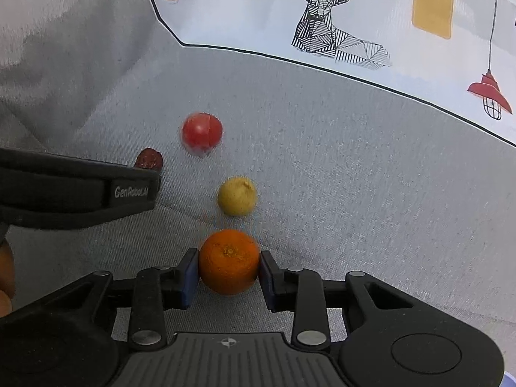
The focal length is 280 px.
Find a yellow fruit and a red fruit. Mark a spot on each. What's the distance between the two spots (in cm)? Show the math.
Yellow fruit: at (237, 195), depth: about 18.2 cm
Red fruit: at (201, 131), depth: about 21.0 cm
Offset across the image: about 5.4 cm
Depth offset = 21.0 - 18.2 = 2.8 cm
Distance = sqrt(offset across the image^2 + depth offset^2) = sqrt(5.4^2 + 2.8^2) = 6.1 cm
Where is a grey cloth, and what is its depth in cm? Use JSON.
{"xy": [370, 180], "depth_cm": 20.0}
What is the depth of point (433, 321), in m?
0.052
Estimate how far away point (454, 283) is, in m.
0.147
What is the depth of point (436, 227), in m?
0.172
